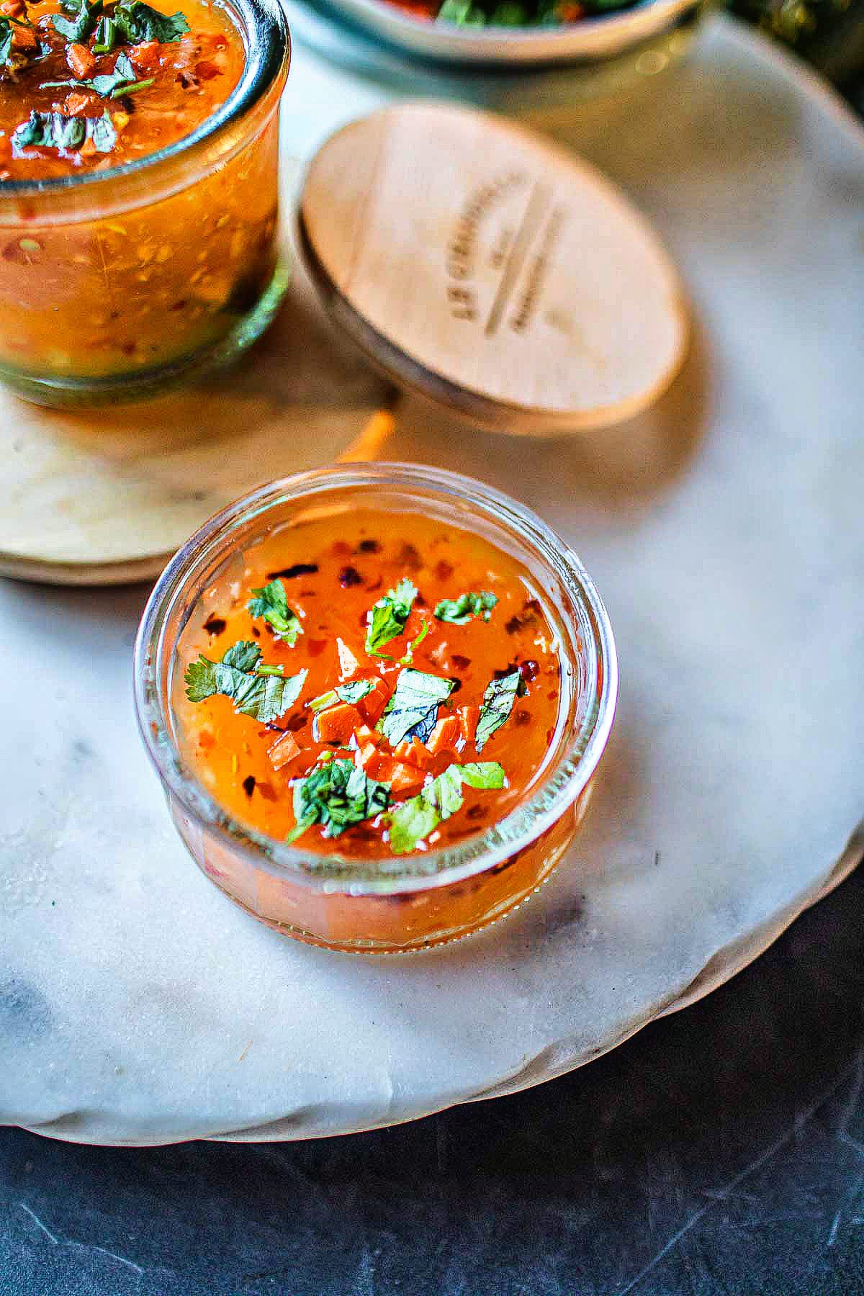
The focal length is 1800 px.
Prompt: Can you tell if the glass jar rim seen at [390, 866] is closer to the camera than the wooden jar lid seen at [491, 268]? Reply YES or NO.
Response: YES

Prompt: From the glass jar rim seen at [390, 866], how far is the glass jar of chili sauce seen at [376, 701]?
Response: approx. 3.1 cm

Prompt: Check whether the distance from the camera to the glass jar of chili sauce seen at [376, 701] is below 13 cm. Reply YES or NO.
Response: NO

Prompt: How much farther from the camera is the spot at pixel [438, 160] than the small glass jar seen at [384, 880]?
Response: approx. 8.9 cm

